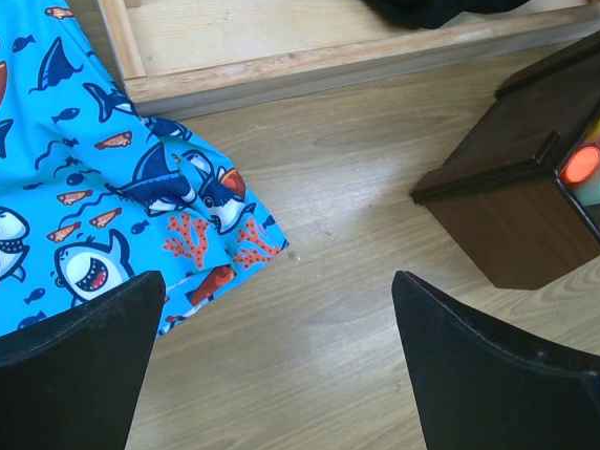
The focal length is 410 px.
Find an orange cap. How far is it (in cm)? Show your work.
Location: (586, 158)
Opposite edges: (572, 156), (591, 174)
Size in pixels = √((591 − 572)² + (174 − 156)²) = 26 px
Actual size ≈ 1.7 cm
Distance = focal length × actual size / size in pixels = 410 × 1.7 / 26 = 26.8 cm
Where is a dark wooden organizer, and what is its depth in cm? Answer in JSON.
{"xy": [497, 195], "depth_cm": 31.4}
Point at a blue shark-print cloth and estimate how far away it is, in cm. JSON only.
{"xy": [83, 195], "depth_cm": 30.1}
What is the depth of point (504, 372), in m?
0.07
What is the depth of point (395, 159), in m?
0.39
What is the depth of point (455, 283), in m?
0.40
